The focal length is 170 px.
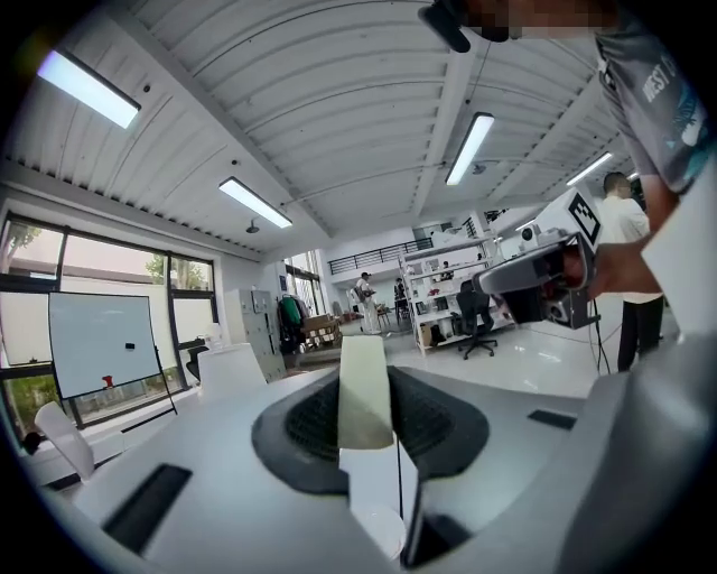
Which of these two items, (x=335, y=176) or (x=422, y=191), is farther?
(x=422, y=191)

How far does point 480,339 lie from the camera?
2.709 metres

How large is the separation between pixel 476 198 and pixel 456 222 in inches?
72.44

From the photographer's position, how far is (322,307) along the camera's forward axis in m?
5.750

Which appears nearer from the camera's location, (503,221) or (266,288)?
(266,288)

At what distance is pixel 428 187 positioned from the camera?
2370 millimetres

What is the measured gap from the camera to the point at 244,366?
10.78 inches

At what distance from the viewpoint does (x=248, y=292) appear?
2828mm

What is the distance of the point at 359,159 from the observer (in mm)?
1825

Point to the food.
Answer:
(364,390)

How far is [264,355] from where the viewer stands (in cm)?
287.1

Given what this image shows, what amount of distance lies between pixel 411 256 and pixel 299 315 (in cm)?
314.4

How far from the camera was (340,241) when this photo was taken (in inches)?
147.48

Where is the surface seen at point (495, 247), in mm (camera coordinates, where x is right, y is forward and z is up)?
(2810, 2951, 815)

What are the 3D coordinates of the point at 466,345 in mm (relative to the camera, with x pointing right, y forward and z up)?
(1869, 2635, -1065)

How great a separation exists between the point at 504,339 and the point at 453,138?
10.507 feet

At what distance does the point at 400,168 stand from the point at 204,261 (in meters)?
3.850

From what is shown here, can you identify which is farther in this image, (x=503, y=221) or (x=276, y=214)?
(x=503, y=221)
